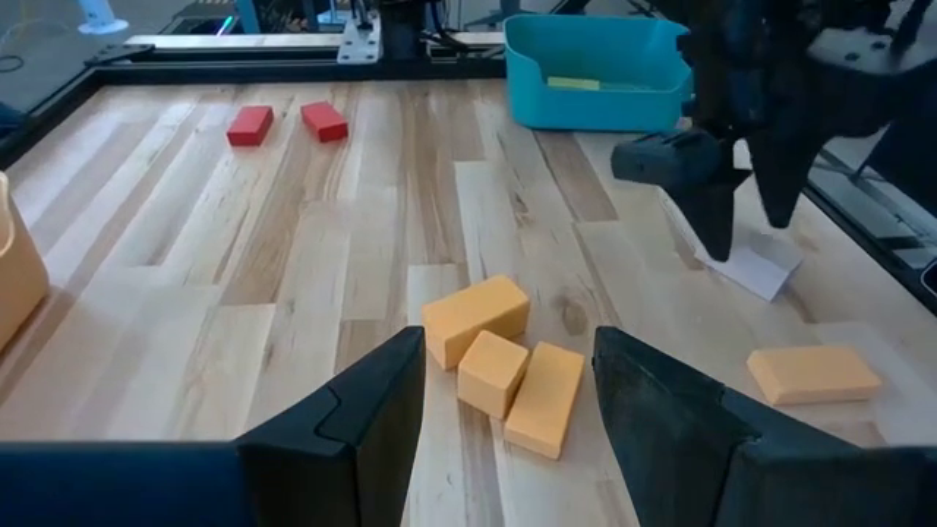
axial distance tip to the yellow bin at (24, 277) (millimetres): 171
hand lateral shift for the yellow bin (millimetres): left: 285
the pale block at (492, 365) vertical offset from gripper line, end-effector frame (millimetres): down: 77
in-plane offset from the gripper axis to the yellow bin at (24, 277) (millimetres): left: 285; down: 48
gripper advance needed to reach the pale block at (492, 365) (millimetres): 120
